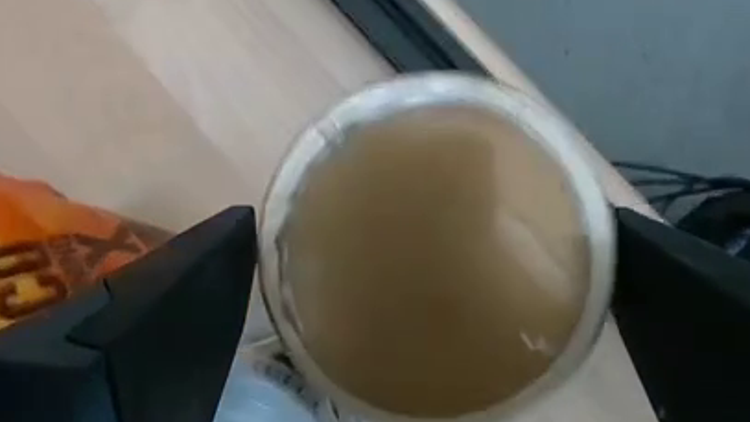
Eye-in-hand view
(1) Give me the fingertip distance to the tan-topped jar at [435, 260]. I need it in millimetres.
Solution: Around 14mm to the tan-topped jar at [435, 260].
